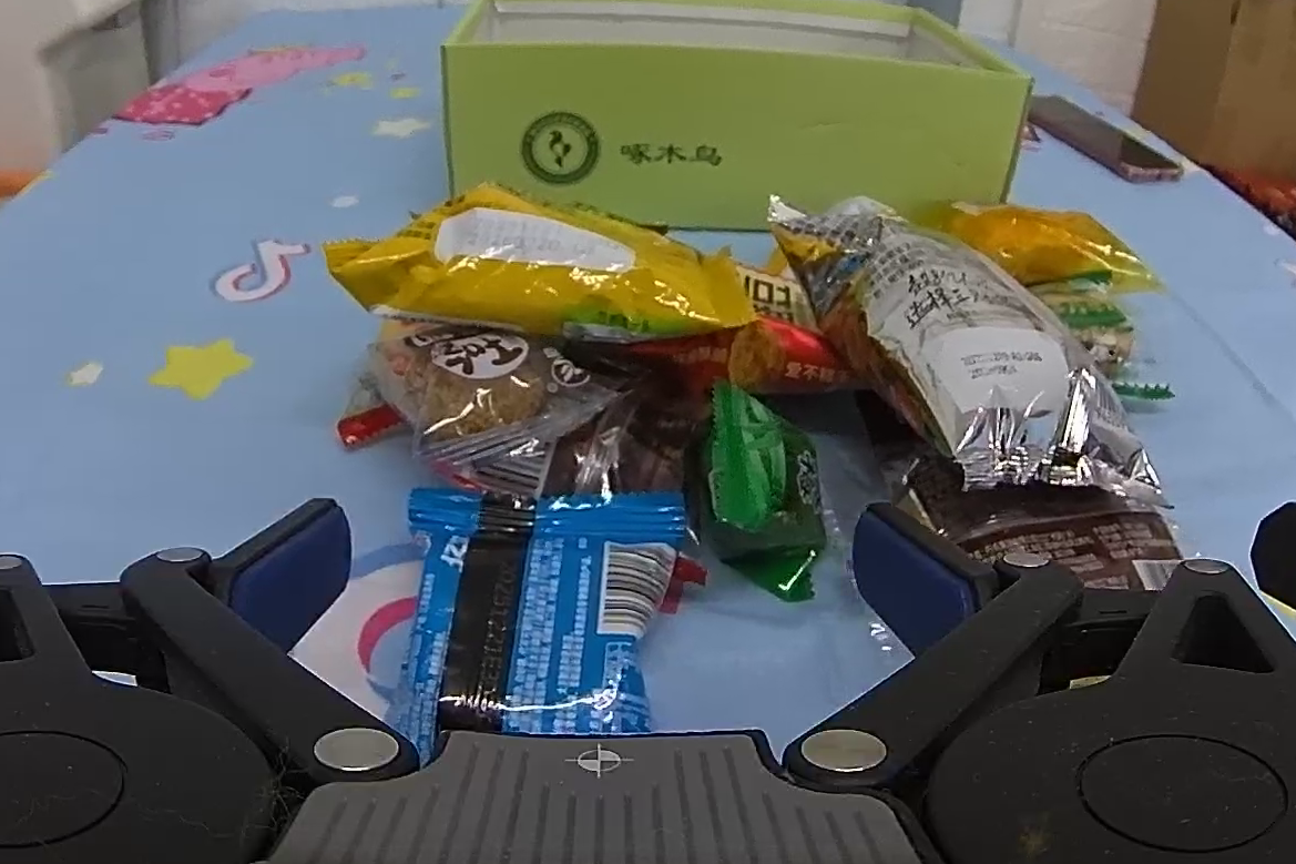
Q1. Would the camera flash's light be weaker by the time it reached the phone than at the yellow packet located at (496, 257)?
1) yes
2) no
A1. 1

Q2. To list the phone after the yellow packet located at (496, 257) when naming things across the image from one edge to the other, which edge, left or right, do you begin at?
1) right
2) left
A2. 2

Q3. Splitting the picture with one vertical line so the phone and the yellow packet located at (496, 257) land on different sides, which side gets the yellow packet located at (496, 257): right or left?
1) right
2) left
A3. 2

Q4. Advising a photographer using on-camera flash on two matching objects: which risks being overexposed, the phone or the yellow packet located at (496, 257)?
1) the phone
2) the yellow packet
A4. 2

